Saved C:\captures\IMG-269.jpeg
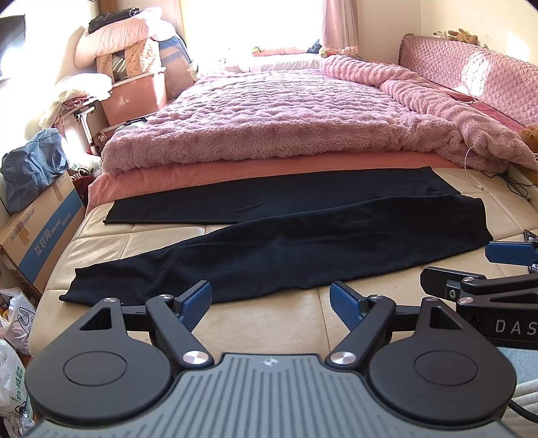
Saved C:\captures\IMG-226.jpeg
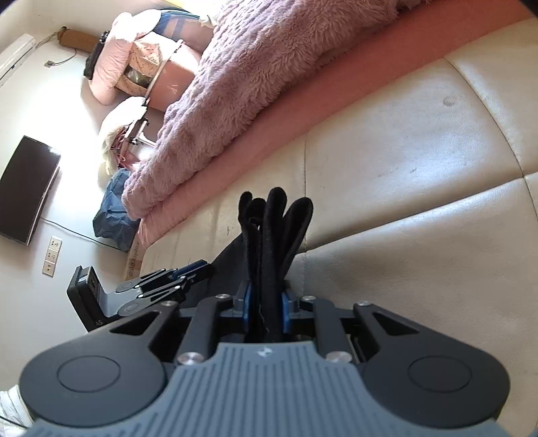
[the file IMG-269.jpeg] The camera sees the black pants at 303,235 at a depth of 464 millimeters.
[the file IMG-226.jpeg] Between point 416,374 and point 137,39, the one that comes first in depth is point 416,374.
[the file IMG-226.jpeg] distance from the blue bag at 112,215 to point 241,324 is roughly 1529 millimeters
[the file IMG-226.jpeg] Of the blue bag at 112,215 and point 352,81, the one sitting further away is the blue bag at 112,215.
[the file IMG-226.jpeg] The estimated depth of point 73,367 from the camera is 41 millimeters.
